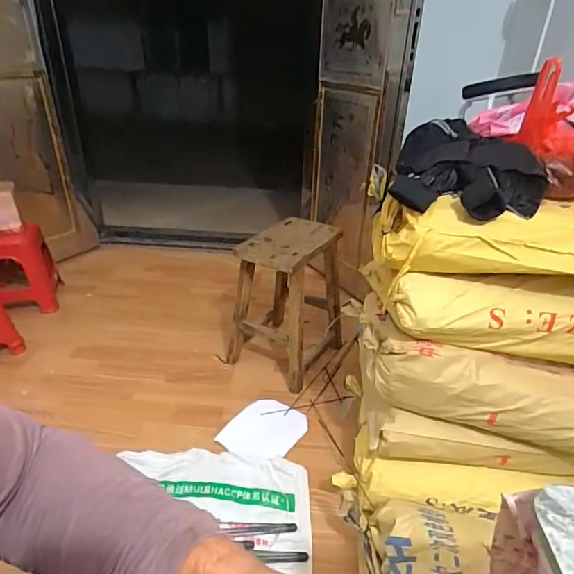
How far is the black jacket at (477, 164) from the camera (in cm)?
94.1
